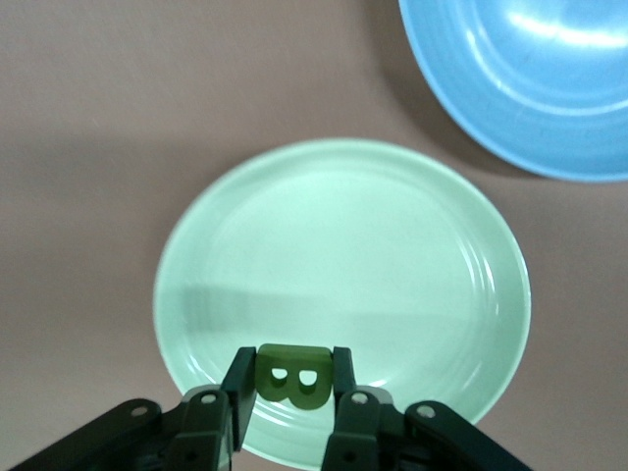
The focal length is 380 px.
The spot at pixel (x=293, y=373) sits 15 cm from the camera.
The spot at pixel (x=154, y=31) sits 18 cm from the camera.
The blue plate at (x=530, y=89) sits 18 cm from the camera.
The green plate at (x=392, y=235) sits 21 cm from the camera.
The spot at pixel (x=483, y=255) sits 20 cm from the camera.
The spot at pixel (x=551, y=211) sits 21 cm from the camera.
